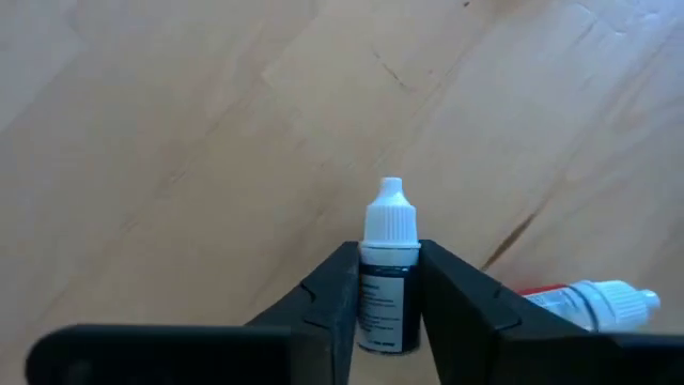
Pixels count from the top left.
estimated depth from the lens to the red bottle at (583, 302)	10.0 cm
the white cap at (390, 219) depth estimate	9.9 cm
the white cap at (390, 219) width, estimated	1.5 cm
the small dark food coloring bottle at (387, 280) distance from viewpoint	9.4 cm
